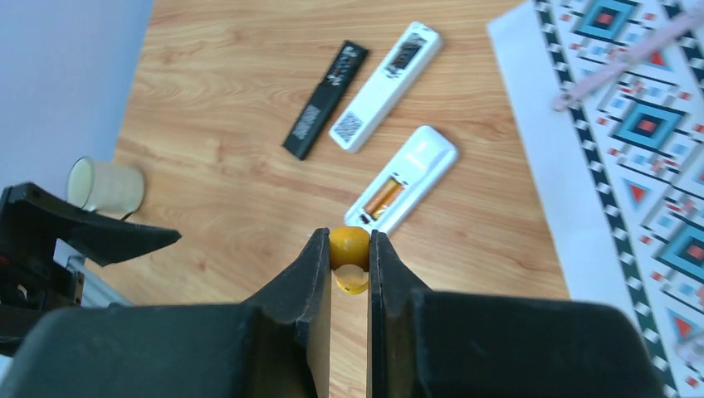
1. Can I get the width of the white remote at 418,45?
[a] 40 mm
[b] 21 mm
a
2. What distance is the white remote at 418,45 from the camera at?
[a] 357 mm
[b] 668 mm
a
